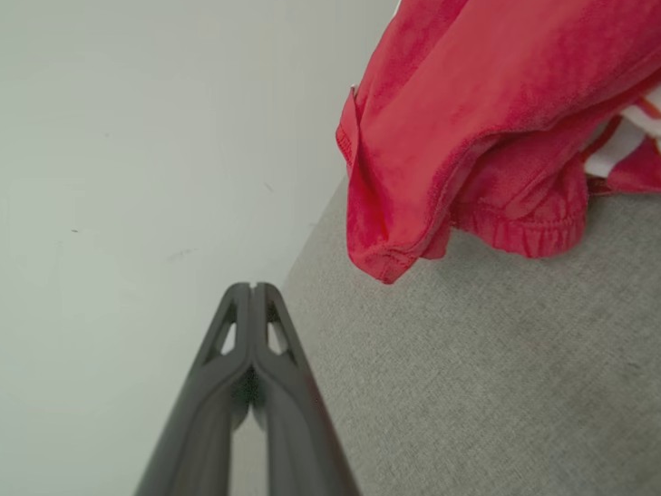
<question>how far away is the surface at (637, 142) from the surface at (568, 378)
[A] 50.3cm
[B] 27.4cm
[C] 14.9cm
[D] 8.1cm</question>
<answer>[D]</answer>
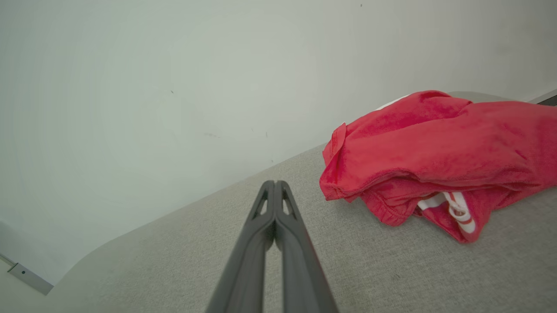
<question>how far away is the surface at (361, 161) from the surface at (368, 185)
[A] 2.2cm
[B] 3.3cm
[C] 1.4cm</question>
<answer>[B]</answer>
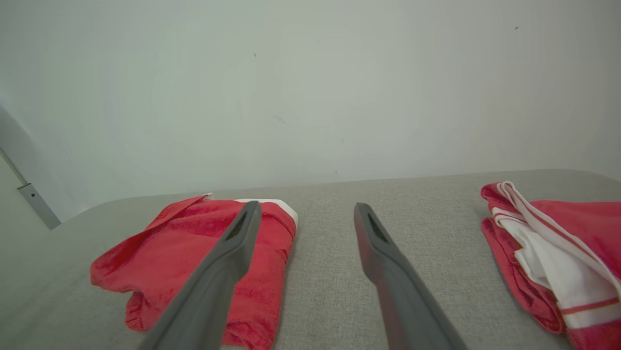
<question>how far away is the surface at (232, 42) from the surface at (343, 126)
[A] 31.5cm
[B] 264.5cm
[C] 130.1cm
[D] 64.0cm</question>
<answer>[A]</answer>
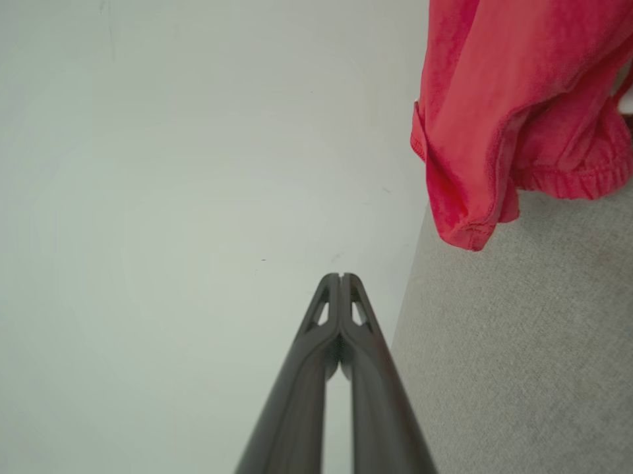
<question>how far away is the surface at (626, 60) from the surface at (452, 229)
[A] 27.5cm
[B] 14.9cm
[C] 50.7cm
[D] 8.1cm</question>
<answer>[D]</answer>
